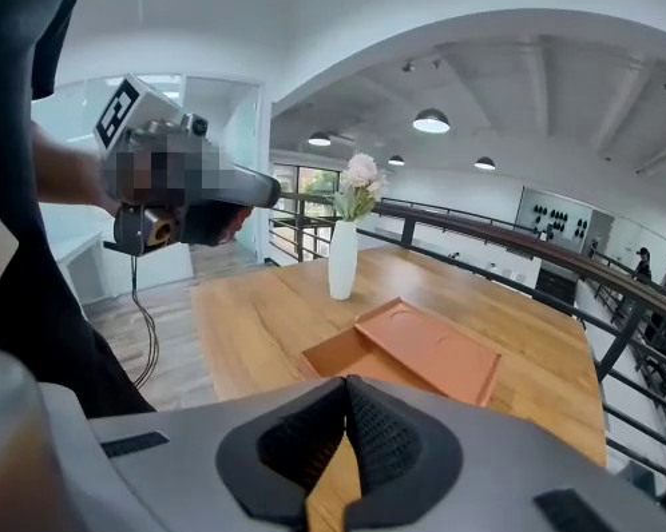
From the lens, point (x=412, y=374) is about 29.0 cm away.
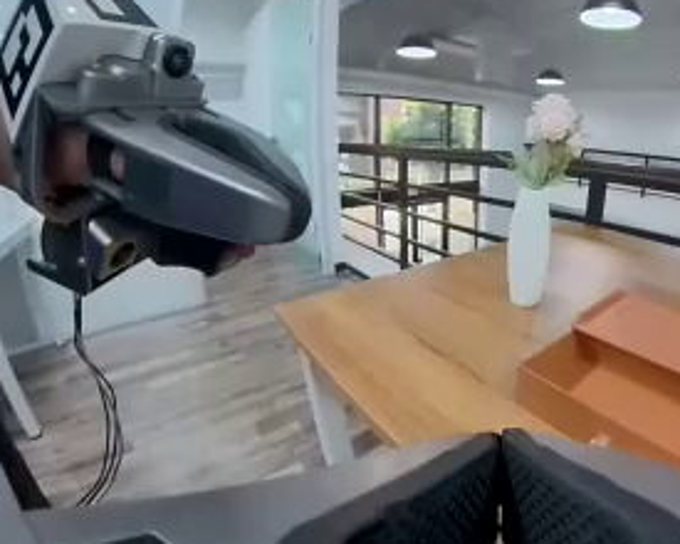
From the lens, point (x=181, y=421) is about 172.3 cm away.
